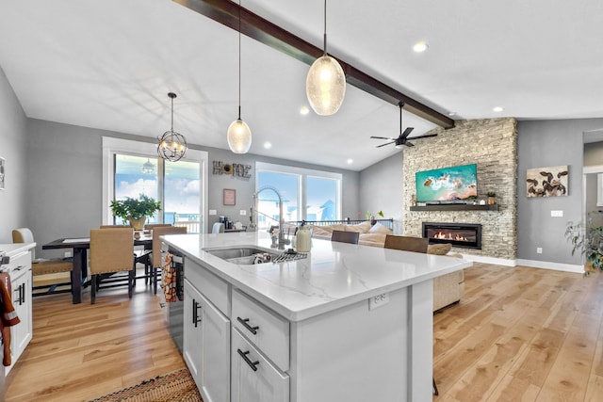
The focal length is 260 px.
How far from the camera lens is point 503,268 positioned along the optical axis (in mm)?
5082

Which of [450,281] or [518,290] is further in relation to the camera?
[518,290]

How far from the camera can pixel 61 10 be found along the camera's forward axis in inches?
100

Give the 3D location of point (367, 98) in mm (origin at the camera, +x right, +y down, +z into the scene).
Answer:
(1247, -1928, 4910)

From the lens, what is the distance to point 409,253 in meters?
1.71

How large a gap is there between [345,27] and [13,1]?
3.18 metres

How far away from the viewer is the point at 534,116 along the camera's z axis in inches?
197

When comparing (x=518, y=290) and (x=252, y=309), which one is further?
(x=518, y=290)

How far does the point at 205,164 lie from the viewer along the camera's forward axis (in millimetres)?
6055

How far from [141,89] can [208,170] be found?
245 centimetres

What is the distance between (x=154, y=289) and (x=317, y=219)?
553 centimetres

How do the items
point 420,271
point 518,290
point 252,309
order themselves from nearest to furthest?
point 252,309 → point 420,271 → point 518,290

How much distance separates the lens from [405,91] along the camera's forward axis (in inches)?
184

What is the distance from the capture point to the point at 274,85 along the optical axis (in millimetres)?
4168

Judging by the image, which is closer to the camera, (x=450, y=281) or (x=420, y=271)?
(x=420, y=271)

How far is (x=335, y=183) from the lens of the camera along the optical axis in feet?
29.3

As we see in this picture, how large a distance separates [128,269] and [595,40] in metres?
5.70

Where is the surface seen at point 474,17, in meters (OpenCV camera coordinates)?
(1.66, -1.76, 2.51)

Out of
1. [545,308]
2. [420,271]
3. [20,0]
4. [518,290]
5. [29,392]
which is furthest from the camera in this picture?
[518,290]

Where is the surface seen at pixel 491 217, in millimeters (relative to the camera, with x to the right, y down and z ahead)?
(4109, 347, 5660)

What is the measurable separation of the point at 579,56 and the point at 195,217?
259 inches

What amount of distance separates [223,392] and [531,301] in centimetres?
381

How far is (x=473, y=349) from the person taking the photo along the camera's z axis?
7.00 ft
